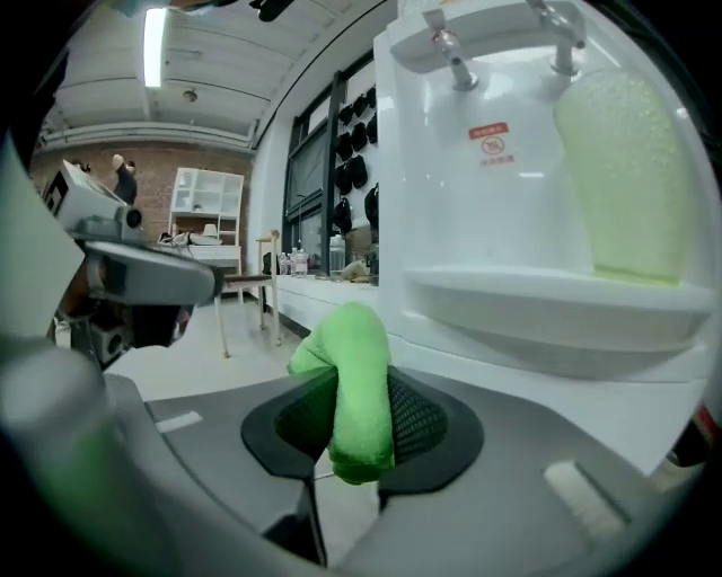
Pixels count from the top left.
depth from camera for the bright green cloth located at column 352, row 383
around 87mm
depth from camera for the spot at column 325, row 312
around 827mm
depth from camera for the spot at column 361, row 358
around 93mm
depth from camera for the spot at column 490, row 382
around 86mm
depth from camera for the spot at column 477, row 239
around 112mm
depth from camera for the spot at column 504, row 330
around 78mm
